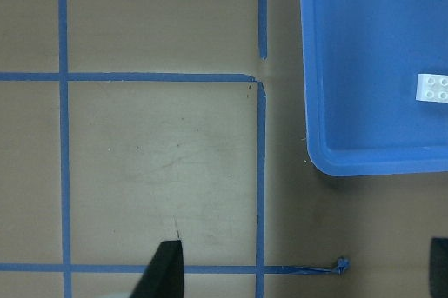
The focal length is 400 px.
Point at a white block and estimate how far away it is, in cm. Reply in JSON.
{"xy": [434, 86], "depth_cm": 47.6}
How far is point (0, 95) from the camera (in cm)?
49.1
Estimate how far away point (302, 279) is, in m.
0.507
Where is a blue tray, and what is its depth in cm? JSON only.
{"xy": [395, 10], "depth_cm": 49.0}
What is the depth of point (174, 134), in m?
0.496
